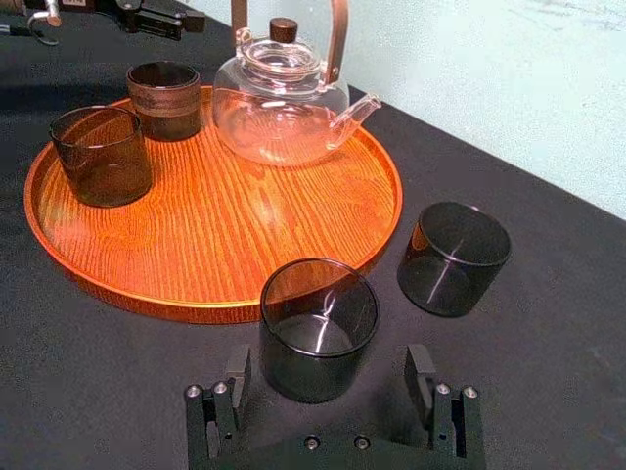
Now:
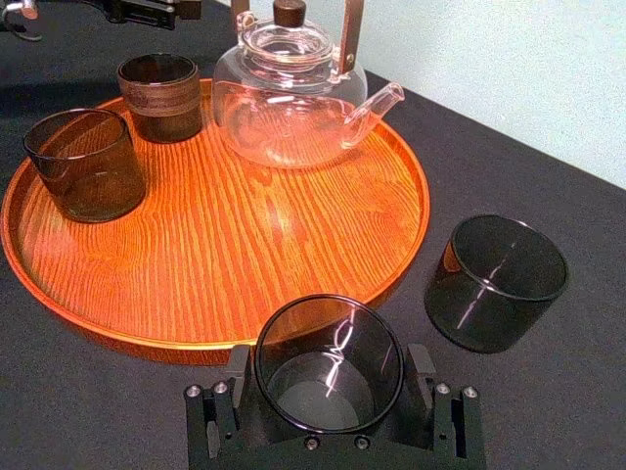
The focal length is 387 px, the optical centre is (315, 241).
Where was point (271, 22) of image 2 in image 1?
[267, 37]
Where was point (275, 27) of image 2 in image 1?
[270, 42]
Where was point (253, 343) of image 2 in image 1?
[254, 302]
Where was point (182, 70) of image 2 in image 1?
[185, 76]
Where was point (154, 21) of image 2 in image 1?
[163, 32]
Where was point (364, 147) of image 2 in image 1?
[346, 150]
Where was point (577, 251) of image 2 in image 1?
[526, 239]
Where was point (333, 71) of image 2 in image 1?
[320, 82]
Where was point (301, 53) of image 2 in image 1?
[292, 65]
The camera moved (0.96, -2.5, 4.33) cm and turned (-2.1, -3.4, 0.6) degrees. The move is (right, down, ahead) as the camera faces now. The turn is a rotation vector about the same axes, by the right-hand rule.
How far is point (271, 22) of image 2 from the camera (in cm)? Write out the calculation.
In image 1: (267, 37)
Lens distortion: small
Corrected for the turn = (267, 37) rotated by (2.1, 3.4, -0.6) degrees = (287, 20)
Parallax in x = 287 − 271 = 16 px
Pixels from centre = 287 − 315 = -28 px
Depth = (focal length × move right − pixels from centre × move ahead) ÷ parallax = (387 × 0.96 − (-28) × 4.33) ÷ 16 = (371.52 − (-121.24)) ÷ 16 = 492.76 ÷ 16 = 30.8 cm
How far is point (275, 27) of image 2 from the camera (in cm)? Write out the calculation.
In image 1: (270, 42)
Lens distortion: small
Corrected for the turn = (270, 42) rotated by (2.1, 3.4, -0.6) degrees = (290, 25)
Parallax in x = 290 − 275 = 15 px
Pixels from centre = 290 − 315 = -25 px
Depth = (focal length × move right − pixels from centre × move ahead) ÷ parallax = (387 × 0.96 − (-25) × 4.33) ÷ 15 = (371.52 − (-108.25)) ÷ 15 = 479.77 ÷ 15 = 32.0 cm
